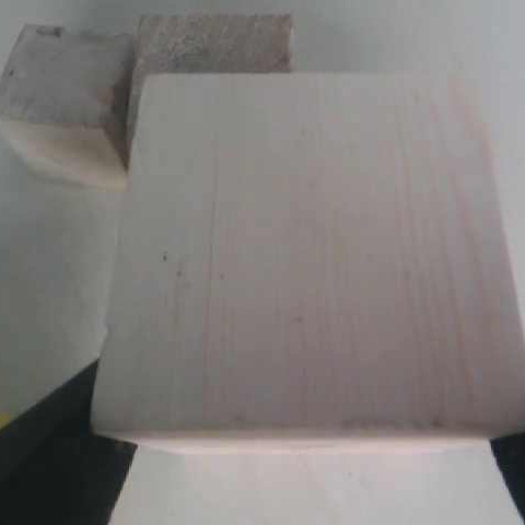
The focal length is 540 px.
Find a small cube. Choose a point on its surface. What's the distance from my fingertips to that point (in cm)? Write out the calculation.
Where the fingertips would meet: at (312, 393), depth ≈ 12.0 cm
Small cube: at (58, 106), depth ≈ 17.8 cm
Ahead = object depth - fingertip depth = 17.8 - 12.0 = 5.8 cm
Right of the fingertips ≈ -8.2 cm
Down from the fingertips ≈ -7.8 cm
Total distance = sqrt(ahead^2 + right^2 + down^2) = sqrt(5.8^2 + (-8.2)^2 + (-7.8)^2) = 12.7 cm
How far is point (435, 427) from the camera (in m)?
0.08
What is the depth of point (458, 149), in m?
0.10
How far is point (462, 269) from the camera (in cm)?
8.9
